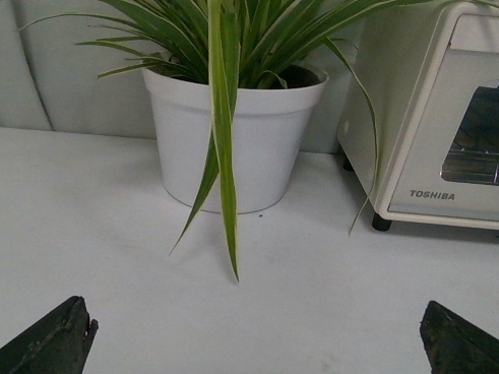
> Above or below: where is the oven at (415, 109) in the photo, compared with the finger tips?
Above
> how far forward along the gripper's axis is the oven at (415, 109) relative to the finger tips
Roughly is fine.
9 in
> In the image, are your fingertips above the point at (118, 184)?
No
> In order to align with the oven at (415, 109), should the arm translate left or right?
Right
